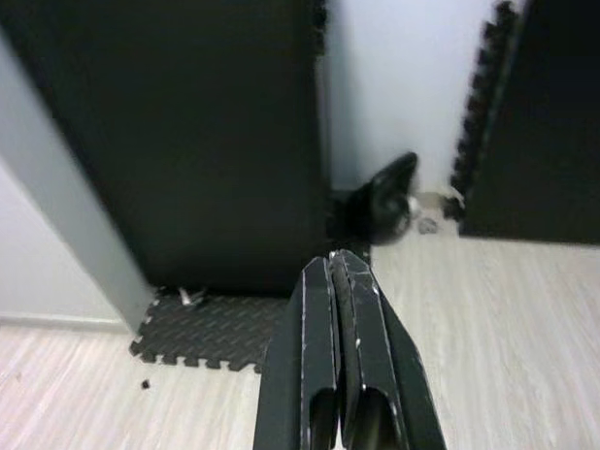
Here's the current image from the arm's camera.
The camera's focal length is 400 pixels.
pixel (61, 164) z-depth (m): 0.708
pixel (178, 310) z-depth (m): 0.995
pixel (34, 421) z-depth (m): 0.872
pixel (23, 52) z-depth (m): 0.595
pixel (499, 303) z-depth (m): 0.941
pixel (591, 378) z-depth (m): 0.809
